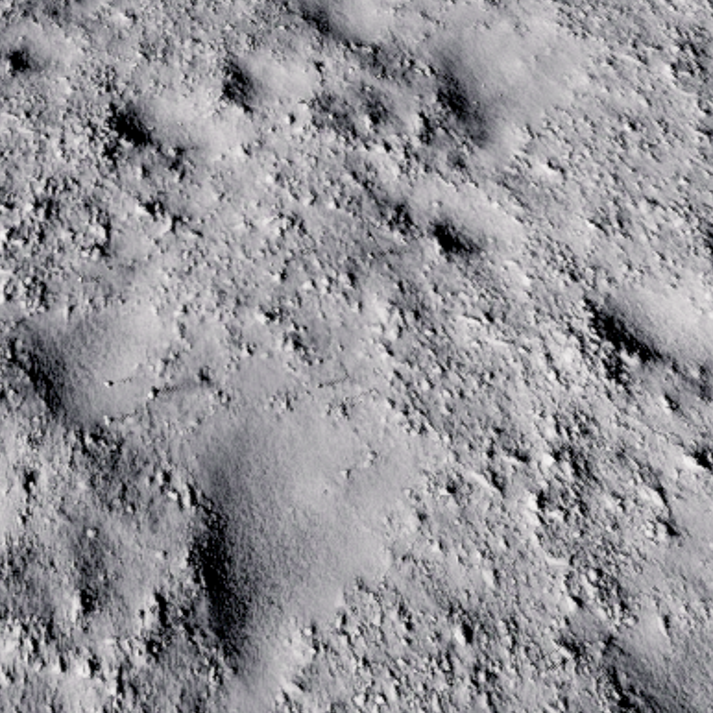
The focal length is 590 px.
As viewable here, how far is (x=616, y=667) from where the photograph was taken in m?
3.70

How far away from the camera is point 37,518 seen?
3397 millimetres

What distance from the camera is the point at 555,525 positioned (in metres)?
3.93

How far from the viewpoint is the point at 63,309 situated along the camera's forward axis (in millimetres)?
3903

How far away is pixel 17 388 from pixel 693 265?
4858 mm

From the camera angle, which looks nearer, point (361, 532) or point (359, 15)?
point (361, 532)

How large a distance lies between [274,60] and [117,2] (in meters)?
1.74

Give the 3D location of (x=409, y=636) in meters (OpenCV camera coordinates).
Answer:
(0.26, 1.53, 3.56)

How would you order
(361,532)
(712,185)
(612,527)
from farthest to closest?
(712,185)
(612,527)
(361,532)

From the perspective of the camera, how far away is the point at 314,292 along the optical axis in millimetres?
4257

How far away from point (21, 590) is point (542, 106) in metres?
5.28

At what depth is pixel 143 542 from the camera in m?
3.46

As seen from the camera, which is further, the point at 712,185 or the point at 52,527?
the point at 712,185

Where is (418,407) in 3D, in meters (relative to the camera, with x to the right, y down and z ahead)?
(0.38, 0.31, 4.07)

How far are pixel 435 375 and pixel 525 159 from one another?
6.78ft

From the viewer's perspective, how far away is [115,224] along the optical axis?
4.22 meters

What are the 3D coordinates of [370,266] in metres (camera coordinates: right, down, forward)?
(0.08, -0.68, 4.41)

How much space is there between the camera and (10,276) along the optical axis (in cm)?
394

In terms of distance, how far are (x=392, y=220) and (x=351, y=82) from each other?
1.49 m

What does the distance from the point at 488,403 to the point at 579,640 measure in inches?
54.5

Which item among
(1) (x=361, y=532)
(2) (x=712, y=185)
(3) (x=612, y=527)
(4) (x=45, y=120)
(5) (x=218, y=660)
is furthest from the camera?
(2) (x=712, y=185)

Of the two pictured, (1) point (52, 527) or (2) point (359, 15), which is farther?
(2) point (359, 15)

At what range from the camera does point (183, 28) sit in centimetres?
513
